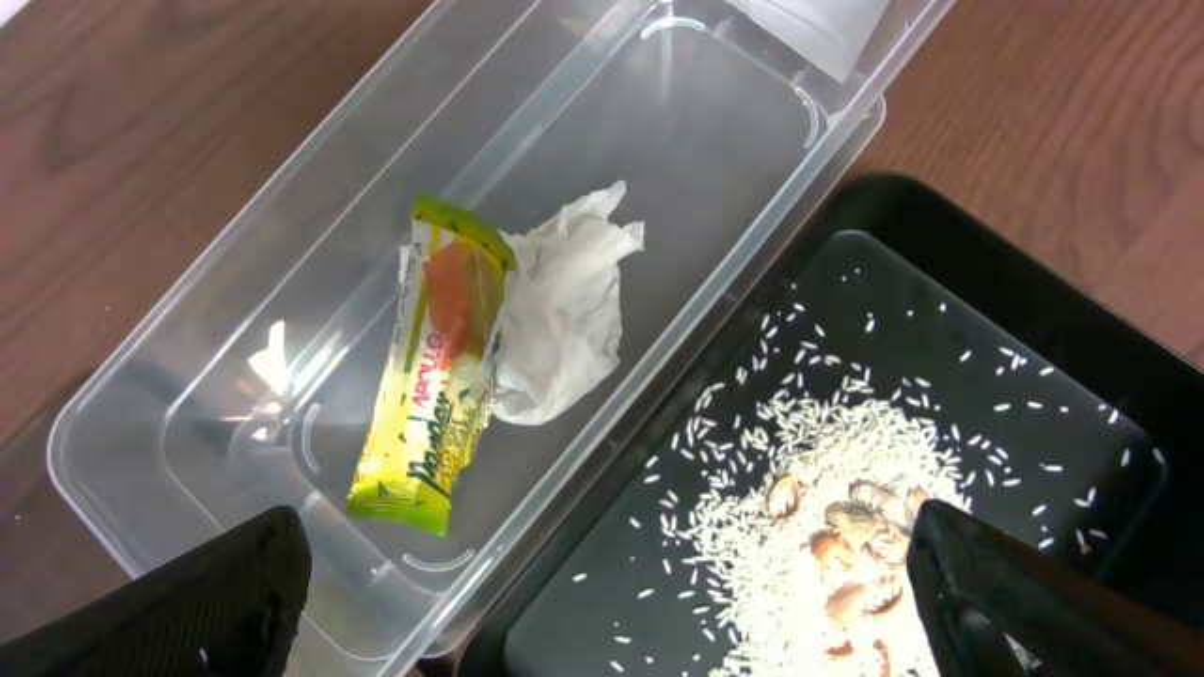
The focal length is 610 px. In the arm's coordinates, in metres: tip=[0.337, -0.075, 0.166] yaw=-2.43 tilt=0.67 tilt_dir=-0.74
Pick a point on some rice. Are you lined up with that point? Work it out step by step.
Rice: pixel (826, 508)
Going straight down, the gripper lands at: (636, 509)
Gap right in the picture ≈ 0.080 m
Gap up in the picture ≈ 0.001 m
Picture right, in the arm's axes = (cos(yaw), sin(yaw)) = (cos(-2.43), sin(-2.43)) = (-0.757, -0.653)
Picture up, in the arm's axes = (-sin(yaw), cos(yaw)) = (0.653, -0.757)
Move = gap right · picture right + gap up · picture up = 0.080 · (-0.757, -0.653) + 0.001 · (0.653, -0.757) = (-0.060, -0.053) m
Goal = tip + move = (0.337, -0.075) + (-0.060, -0.053) = (0.277, -0.128) m
Length of the move = √((-0.060)² + (-0.053)²) = 0.080 m
Lined up (within 0.02 m)? 0.080 ≥ 0.02, so no
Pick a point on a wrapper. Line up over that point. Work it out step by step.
Wrapper: pixel (448, 384)
Going straight down, the gripper lands at: (636, 509)
Gap right in the picture ≈ -0.072 m
Gap up in the picture ≈ 0.049 m
Picture right, in the arm's axes = (cos(yaw), sin(yaw)) = (cos(-2.43), sin(-2.43)) = (-0.757, -0.653)
Picture up, in the arm's axes = (-sin(yaw), cos(yaw)) = (0.653, -0.757)
Move = gap right · picture right + gap up · picture up = -0.072 · (-0.757, -0.653) + 0.049 · (0.653, -0.757) = (0.087, 0.010) m
Goal = tip + move = (0.337, -0.075) + (0.087, 0.010) = (0.424, -0.065) m
Length of the move = √(0.087² + 0.010²) = 0.088 m
Lined up to begin with (within 0.02 m)? 0.088 ≥ 0.02, so no
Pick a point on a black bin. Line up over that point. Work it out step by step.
Black bin: pixel (1054, 414)
Going straight down, the gripper lands at: (636, 509)
Gap right in the picture ≈ 0.178 m
Gap up in the picture ≈ 0.042 m
Picture right, in the arm's axes = (cos(yaw), sin(yaw)) = (cos(-2.43), sin(-2.43)) = (-0.757, -0.653)
Picture up, in the arm's axes = (-sin(yaw), cos(yaw)) = (0.653, -0.757)
Move = gap right · picture right + gap up · picture up = 0.178 · (-0.757, -0.653) + 0.042 · (0.653, -0.757) = (-0.107, -0.148) m
Goal = tip + move = (0.337, -0.075) + (-0.107, -0.148) = (0.230, -0.223) m
Length of the move = √((-0.107)² + (-0.148)²) = 0.183 m
Lined up to begin with (within 0.02 m)? 0.183 ≥ 0.02, so no
